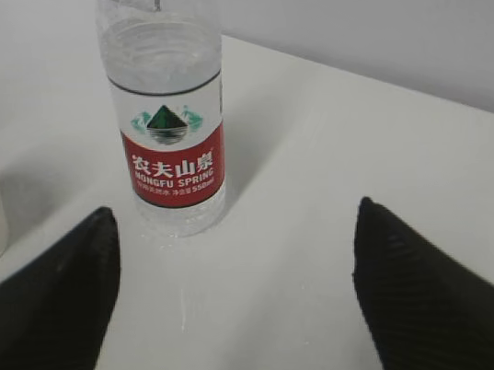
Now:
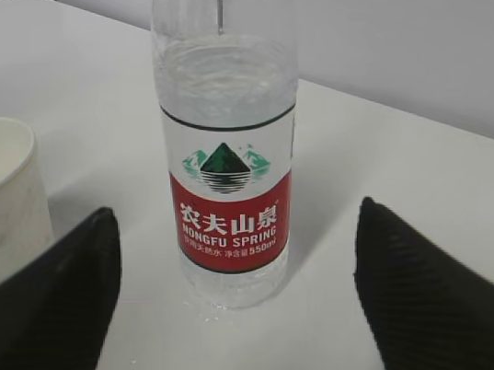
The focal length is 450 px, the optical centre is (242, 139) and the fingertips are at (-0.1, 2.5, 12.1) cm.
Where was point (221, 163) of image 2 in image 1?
[163, 121]
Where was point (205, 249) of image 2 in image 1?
[156, 191]
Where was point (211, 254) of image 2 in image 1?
[161, 194]
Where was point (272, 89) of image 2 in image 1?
[201, 60]
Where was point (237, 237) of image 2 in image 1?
[182, 178]
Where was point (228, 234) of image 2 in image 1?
[174, 177]
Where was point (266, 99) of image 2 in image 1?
[196, 68]
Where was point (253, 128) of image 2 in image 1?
[187, 92]
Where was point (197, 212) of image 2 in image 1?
[146, 161]
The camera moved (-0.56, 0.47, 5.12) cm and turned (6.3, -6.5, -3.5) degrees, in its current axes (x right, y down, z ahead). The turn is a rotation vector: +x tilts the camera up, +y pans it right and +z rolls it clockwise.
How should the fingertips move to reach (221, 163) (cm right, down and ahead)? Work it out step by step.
Same point in image 1: (163, 121)
Lens distortion: small
Corrected for the turn = (163, 121) rotated by (-6.3, 6.5, 3.5) degrees = (214, 167)
Shift in x = 214 - 221 = -7 px, too small to triangulate
Depth: about 19.3 cm
Right of the camera = (x - centre x) * depth / focal length = (221 - 242) * 19.3 / 450 = -0.9 cm
Down from the camera = (y - centre y) * depth / focal length = (163 - 139) * 19.3 / 450 = 1.0 cm
Offset = (right, down, depth) - fingertips = (-0.9, 1.0, 19.3) - (-0.1, 2.5, 12.1) = (-0.8, -1.5, 7.2) cm
Between the fingers? no
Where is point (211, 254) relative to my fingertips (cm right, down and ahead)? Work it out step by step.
Same point in image 1: (161, 194)
Lens distortion: small
Corrected for the turn = (161, 194) rotated by (-6.3, 6.5, 3.5) degrees = (207, 240)
Shift in y = 240 - 254 = -14 px
Pixels from centre = 240 - 139 = 101 px
Depth = (focal length * move down - pixels from centre * move ahead) / shift = (450 * 0.47 - 101 * 5.12) / (-14) = (211.5 - 517.12) / (-14) = -305.62 / (-14) = 21.8 cm
Right of the camera = (x - centre x) * depth / focal length = (211 - 242) * 21.8 / 450 = -1.5 cm
Down from the camera = (y - centre y) * depth / focal length = (254 - 139) * 21.8 / 450 = 5.6 cm
Offset = (right, down, depth) - fingertips = (-1.5, 5.6, 21.8) - (-0.1, 2.5, 12.1) = (-1.4, 3.1, 9.7) cm
Between the fingers? no
